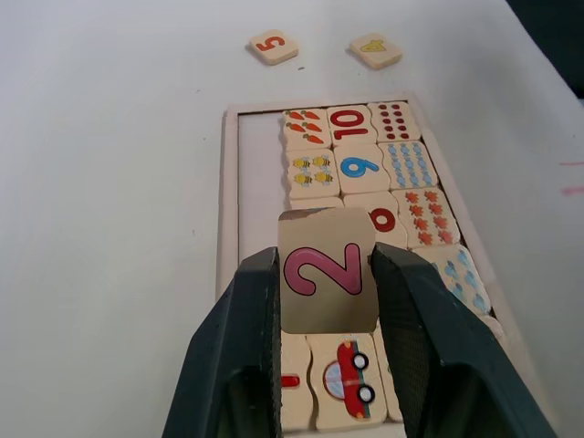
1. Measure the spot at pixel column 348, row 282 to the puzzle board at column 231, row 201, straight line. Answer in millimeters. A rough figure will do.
133mm
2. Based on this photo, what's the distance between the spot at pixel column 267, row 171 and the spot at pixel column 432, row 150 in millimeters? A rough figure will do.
105mm
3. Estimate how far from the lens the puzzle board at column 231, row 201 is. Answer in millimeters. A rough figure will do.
216mm
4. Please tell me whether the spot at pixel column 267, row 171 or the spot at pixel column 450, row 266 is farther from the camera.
the spot at pixel column 267, row 171
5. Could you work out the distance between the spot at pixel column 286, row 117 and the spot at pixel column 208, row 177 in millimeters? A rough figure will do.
68mm
